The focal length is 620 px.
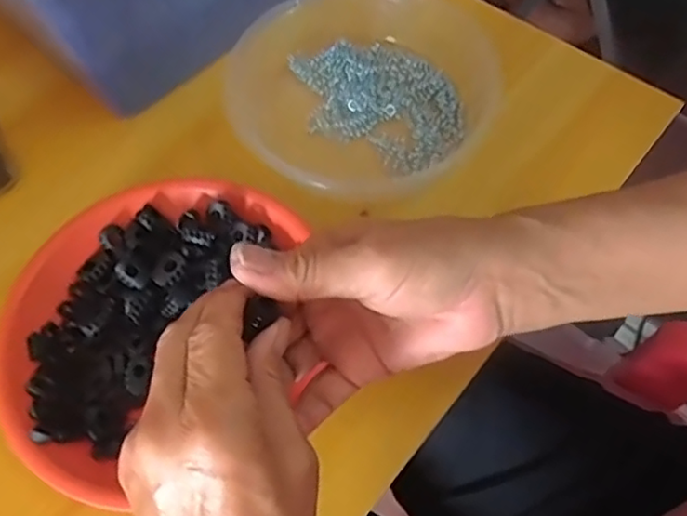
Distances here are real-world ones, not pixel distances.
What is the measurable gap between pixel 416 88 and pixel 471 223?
0.715ft

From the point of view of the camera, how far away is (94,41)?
39.3cm

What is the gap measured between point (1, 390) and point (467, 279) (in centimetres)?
25.9

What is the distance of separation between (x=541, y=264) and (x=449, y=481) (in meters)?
0.245

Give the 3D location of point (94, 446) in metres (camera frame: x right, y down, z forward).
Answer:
(-0.134, 0.101, 0.339)

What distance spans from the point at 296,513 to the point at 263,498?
1.7 cm

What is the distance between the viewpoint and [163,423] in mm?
227

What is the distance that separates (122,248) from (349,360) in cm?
17.9

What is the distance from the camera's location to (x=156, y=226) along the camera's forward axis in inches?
15.53

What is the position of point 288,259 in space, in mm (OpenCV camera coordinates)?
(-24, 1, 269)

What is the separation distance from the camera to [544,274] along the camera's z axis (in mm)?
282

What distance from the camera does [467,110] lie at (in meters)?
0.451

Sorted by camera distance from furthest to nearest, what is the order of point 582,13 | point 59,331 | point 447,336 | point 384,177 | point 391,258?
point 582,13, point 384,177, point 59,331, point 447,336, point 391,258

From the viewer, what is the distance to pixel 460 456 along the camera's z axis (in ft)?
1.530

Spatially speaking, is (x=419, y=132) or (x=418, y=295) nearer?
(x=418, y=295)

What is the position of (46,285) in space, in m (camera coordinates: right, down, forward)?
(-0.182, 0.017, 0.383)

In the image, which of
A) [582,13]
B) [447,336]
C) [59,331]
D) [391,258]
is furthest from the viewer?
[582,13]

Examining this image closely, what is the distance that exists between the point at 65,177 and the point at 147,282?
131 mm

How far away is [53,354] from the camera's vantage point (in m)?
0.369

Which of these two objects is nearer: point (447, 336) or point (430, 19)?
point (447, 336)

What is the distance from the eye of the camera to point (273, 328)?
0.274 meters

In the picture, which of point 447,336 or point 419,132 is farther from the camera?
point 419,132

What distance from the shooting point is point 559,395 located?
0.460 m
